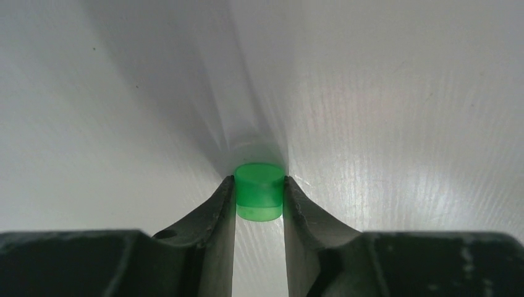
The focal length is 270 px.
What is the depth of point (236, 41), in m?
0.108
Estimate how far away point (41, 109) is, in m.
0.119
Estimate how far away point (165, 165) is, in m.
0.143
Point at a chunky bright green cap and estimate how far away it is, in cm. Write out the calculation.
Position in the image: (259, 176)
Edge pixels: (259, 163), (259, 221)
Apparent size = 221 - 163 = 58 px
Real size: about 3.1 cm
Distance from the camera = focal length * real size / apparent size = 270 * 3.1 / 58 = 14.4 cm
